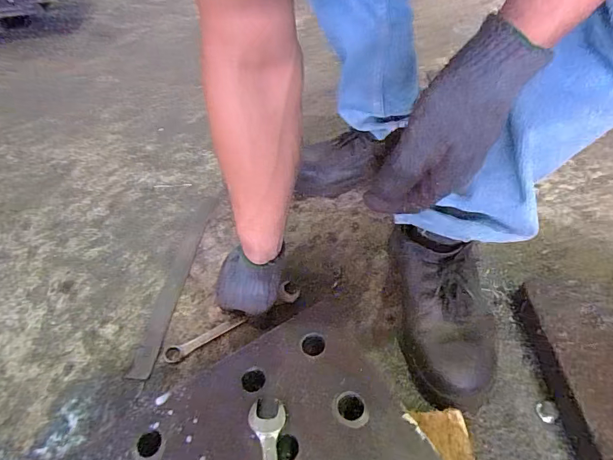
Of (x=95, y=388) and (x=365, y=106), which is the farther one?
(x=365, y=106)

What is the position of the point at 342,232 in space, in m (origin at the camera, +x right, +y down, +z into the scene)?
(0.059, 0.004, 0.655)

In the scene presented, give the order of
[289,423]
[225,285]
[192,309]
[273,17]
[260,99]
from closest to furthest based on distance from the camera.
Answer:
[273,17], [260,99], [289,423], [225,285], [192,309]

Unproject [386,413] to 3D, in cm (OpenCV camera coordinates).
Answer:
(7.7, 17.7, 38.8)

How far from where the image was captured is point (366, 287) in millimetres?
576

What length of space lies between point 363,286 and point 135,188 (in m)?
0.455

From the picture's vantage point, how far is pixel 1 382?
0.517 metres

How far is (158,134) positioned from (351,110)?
0.447m

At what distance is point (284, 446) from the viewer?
0.378m

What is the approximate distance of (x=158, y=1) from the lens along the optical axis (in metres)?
1.163

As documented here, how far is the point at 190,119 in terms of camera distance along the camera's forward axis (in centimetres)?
85.3

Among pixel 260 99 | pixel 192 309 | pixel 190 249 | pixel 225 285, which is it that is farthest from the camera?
pixel 190 249

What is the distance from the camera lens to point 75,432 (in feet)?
1.538

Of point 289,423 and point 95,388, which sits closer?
point 289,423

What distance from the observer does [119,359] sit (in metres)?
0.528

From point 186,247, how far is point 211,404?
11.57 inches

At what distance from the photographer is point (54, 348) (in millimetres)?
541

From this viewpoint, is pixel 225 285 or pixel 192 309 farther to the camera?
pixel 192 309

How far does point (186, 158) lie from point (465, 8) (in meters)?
1.022

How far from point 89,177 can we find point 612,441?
0.853 metres

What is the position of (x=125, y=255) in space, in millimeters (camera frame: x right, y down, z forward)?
(-296, 41, 635)

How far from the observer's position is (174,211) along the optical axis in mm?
694

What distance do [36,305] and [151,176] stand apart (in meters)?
0.293
